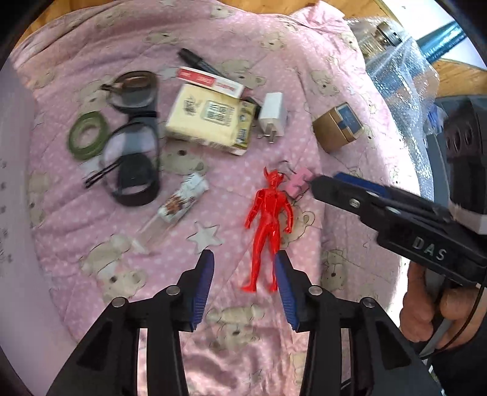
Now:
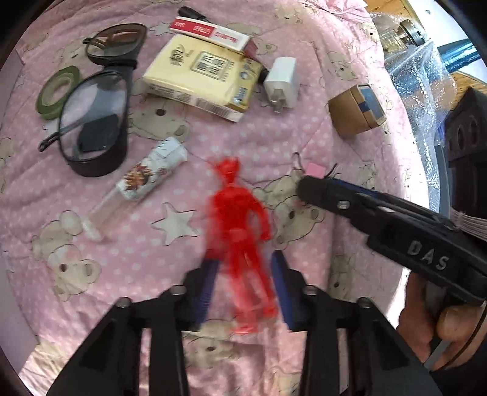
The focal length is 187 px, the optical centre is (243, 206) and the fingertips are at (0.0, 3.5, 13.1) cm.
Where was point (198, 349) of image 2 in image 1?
[226, 334]
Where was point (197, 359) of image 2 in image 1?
[226, 343]
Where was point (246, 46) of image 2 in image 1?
[242, 94]
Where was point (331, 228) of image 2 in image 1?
[320, 229]
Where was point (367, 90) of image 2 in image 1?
[345, 108]
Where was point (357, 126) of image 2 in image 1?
[338, 141]
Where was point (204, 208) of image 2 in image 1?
[225, 223]
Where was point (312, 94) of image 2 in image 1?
[298, 119]
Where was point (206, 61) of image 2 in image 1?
[212, 110]
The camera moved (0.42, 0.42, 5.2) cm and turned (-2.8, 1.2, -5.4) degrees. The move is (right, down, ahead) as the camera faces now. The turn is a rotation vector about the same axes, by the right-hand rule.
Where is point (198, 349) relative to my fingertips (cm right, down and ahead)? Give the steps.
Match in image 1: (226, 334)
Lens distortion: too large to triangulate
Depth ≈ 12.4 cm
Right of the camera ≈ -3.9 cm
Down from the camera ≈ 12.5 cm
Offset = (right, down, depth) − fingertips = (-3.9, 12.5, 12.4) − (0.0, 3.5, 13.1) = (-3.9, 9.0, -0.7) cm
Would the fingertips close on that exact spot? no
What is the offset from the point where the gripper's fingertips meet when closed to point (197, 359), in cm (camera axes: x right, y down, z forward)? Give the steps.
Match in image 1: (226, 343)
Lens distortion: too large to triangulate
Depth ≈ 12.2 cm
Right of the camera ≈ -4.1 cm
Down from the camera ≈ 13.7 cm
Offset = (right, down, depth) − fingertips = (-4.1, 13.7, 12.2) − (0.0, 3.5, 13.1) = (-4.1, 10.2, -0.9) cm
Would the fingertips close on that exact spot? no
